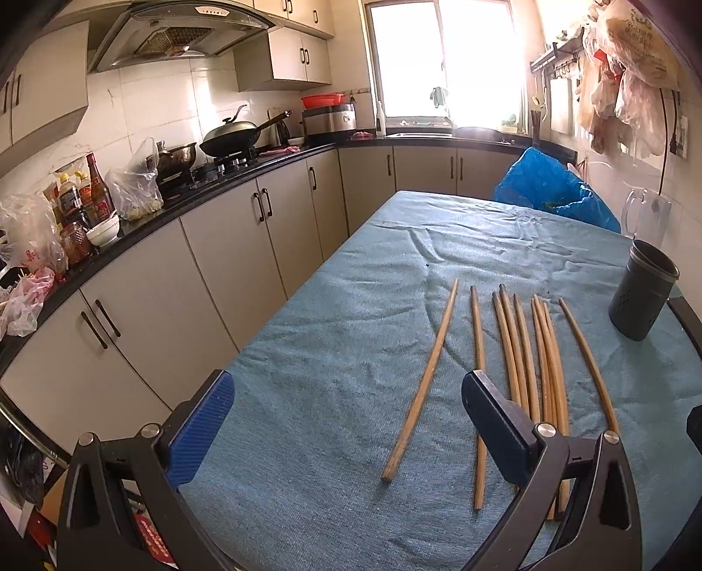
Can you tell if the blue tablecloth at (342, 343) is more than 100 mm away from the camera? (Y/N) Y
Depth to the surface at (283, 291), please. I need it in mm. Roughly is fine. 1314
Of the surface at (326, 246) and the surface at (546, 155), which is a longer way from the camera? surface at (326, 246)
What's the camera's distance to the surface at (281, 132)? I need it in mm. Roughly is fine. 1549
